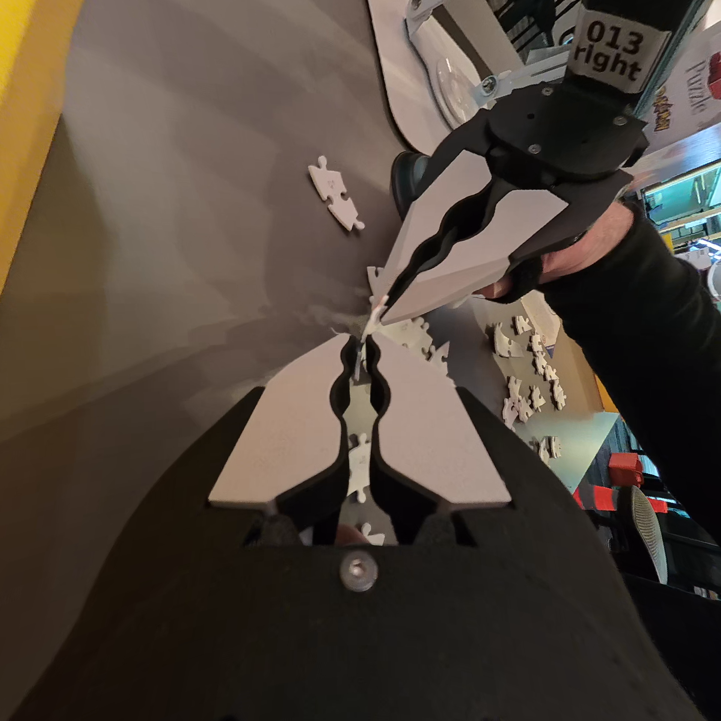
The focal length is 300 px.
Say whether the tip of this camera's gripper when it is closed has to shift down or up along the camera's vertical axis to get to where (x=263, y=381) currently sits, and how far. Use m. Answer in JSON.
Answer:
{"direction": "down", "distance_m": 0.020}

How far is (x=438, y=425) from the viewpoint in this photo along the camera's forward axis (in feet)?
0.265

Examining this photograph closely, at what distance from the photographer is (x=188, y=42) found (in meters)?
0.137

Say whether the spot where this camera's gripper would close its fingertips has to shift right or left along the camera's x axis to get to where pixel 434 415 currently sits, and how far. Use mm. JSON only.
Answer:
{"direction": "right", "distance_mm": 20}

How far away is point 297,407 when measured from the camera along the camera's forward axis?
0.284ft

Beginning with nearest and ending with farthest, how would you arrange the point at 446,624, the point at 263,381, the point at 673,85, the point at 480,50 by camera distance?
the point at 446,624
the point at 263,381
the point at 673,85
the point at 480,50

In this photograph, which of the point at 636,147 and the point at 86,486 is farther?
the point at 636,147

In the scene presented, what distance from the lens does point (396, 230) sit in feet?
0.747

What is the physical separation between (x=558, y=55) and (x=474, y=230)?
292mm

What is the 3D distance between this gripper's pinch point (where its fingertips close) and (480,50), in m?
0.530

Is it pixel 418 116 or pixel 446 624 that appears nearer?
pixel 446 624

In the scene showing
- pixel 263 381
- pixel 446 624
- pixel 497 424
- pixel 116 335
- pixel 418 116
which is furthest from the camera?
pixel 418 116

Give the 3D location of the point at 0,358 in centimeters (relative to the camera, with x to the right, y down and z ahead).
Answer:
(-10.3, -0.1, 8.7)

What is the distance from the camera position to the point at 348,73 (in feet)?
0.700

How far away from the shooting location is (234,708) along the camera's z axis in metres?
0.037

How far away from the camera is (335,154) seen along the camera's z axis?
0.634 feet

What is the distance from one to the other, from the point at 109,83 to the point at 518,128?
18.2cm

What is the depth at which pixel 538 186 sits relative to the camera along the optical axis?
0.159 meters

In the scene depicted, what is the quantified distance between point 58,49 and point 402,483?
11.4cm

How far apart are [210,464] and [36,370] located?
0.228 ft

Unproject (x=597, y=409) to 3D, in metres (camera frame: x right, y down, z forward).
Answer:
(0.473, 0.097, 0.604)

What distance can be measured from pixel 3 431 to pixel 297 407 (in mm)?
83

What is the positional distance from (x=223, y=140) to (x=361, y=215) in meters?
0.089

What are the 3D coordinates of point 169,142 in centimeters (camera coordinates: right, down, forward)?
(-8.0, -9.1, 12.6)

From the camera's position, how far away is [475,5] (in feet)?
1.412

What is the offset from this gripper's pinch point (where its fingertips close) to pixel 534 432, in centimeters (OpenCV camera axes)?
(20.7, 9.6, 21.8)

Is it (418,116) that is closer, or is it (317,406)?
(317,406)
